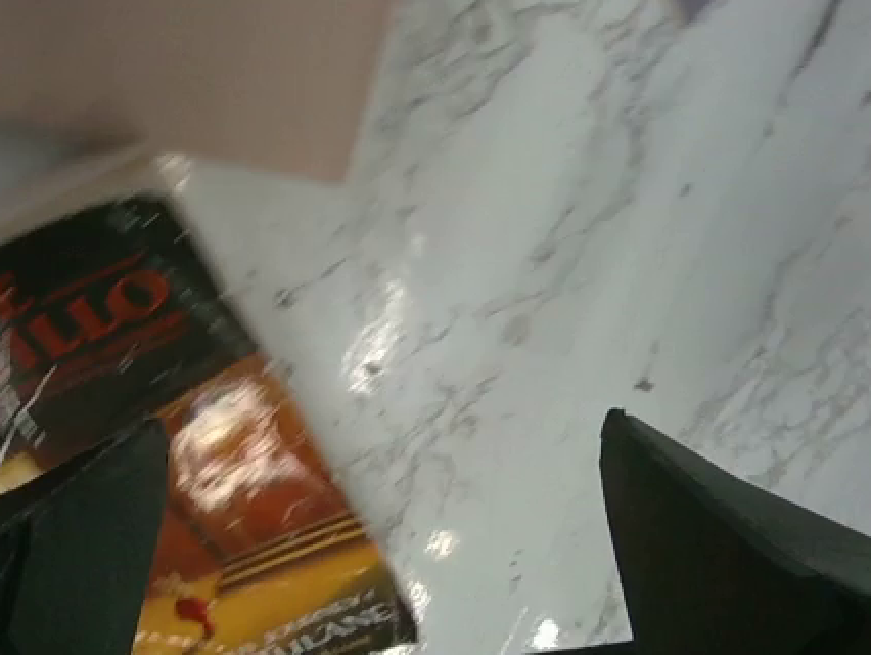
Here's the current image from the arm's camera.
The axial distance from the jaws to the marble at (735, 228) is 6 inches.
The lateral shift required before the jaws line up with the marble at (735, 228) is 6 inches to the right.
